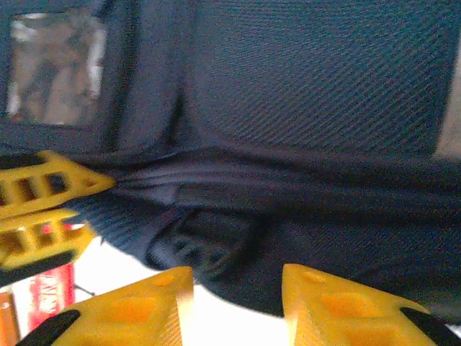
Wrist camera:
### In the gripper's own coordinates, how far up or down is the bag at (325,86) from its approach axis in m? Use a full sentence.
Viewed through the wrist-mounted camera, the bag at (325,86) is displaced vertically from the gripper's boresight by 0.056 metres up.

### How should I move, left or right, to get my gripper in line with the black buckle at (209,241)? Use a full sentence.
To grasp the black buckle at (209,241), the jaws have to slide left.

### The black buckle at (209,241) is how far from the camera in m? Use a full sentence.
The range from the camera to the black buckle at (209,241) is 0.116 metres.

### Along the viewing direction, how far away is the bag at (325,86) in m? Use a full sentence.
Along the camera's viewing axis, the bag at (325,86) is 0.102 metres out.

### I need to line up with the bag at (325,86). How far sideways in m? Use a full sentence.
The left-right offset of the bag at (325,86) with respect to the end effector is 0.032 metres to the right.

